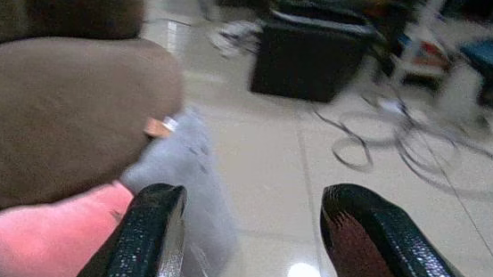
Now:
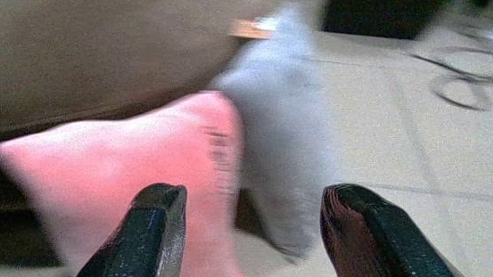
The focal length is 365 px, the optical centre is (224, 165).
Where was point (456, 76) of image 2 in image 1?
[353, 139]
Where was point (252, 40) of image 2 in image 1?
[159, 137]
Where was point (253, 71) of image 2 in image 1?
[154, 165]
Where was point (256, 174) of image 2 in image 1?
hidden
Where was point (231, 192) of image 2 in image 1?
hidden
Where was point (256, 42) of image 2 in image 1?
[161, 139]
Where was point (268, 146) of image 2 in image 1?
hidden
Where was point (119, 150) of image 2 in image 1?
[43, 233]
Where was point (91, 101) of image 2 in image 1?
[26, 191]
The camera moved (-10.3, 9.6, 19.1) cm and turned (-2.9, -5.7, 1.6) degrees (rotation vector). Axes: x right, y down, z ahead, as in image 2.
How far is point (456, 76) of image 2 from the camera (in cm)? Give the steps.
Same point in image 1: (353, 139)
Lens distortion: small
Without the rotation = (353, 139) rotated by (2.9, 5.7, -1.6) degrees = (395, 115)
Parallax in x = 395 - 456 = -61 px
Pixels from centre = 395 - 224 = 171 px
Depth = (focal length * move right - pixels from centre * move ahead) / parallax = (365 * (-10.3) - 171 * 19.1) / (-61) = (-3759.5 - 3266.1) / (-61) = -7025.6 / (-61) = 115.2 cm
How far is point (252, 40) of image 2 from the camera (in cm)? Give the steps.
Same point in image 1: (159, 137)
Lens distortion: small
Without the rotation = (159, 137) rotated by (2.9, 5.7, -1.6) degrees = (195, 120)
Parallax in y = 120 - 40 = 80 px
Pixels from centre = 120 - 165 = -45 px
Depth = (focal length * move down - pixels from centre * move ahead) / parallax = (365 * 9.6 - (-45) * 19.1) / 80 = (3504 - (-859.5)) / 80 = 4363.5 / 80 = 54.5 cm
